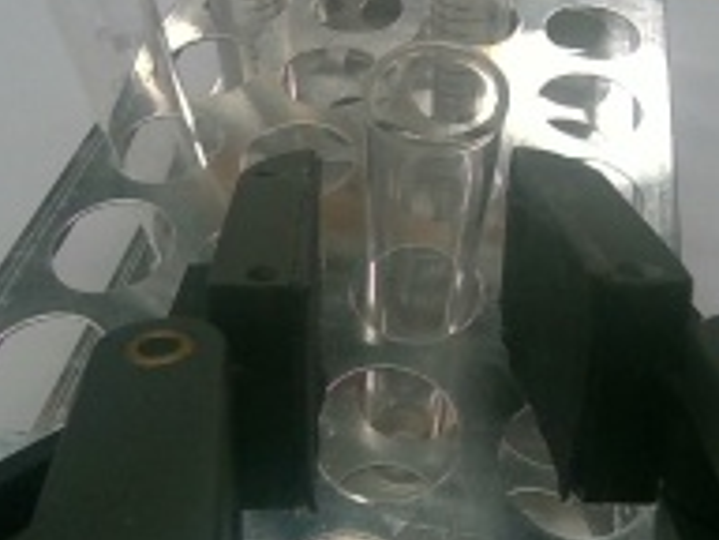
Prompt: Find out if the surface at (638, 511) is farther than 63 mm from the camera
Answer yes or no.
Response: Yes

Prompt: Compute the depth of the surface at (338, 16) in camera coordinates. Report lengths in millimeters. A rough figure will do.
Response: 163

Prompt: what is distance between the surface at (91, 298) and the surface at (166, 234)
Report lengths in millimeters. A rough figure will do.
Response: 13

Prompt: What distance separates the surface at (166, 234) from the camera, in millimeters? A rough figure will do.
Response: 111

